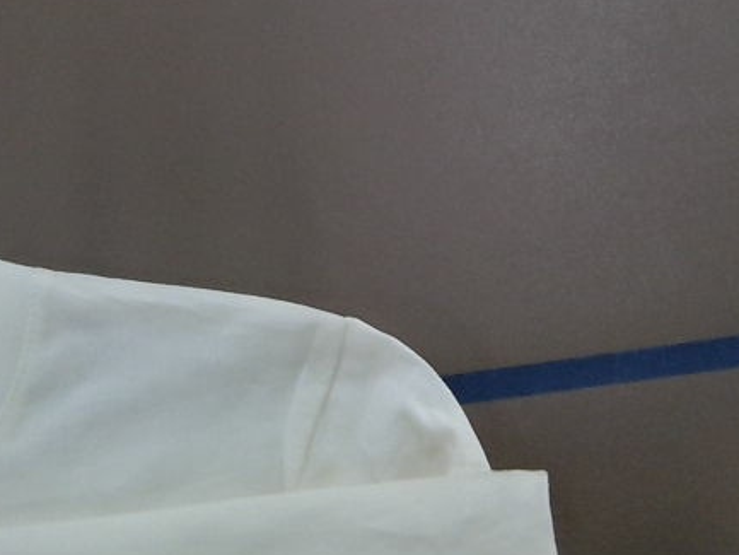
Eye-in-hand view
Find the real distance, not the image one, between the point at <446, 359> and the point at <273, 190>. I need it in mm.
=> 86
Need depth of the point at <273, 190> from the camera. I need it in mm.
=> 282
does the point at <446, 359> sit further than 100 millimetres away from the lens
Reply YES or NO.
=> YES.
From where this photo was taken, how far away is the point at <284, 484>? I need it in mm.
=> 250
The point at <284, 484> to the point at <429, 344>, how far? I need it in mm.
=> 63
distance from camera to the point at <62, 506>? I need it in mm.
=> 258
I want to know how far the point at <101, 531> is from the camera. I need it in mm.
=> 249
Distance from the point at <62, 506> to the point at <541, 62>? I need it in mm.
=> 221
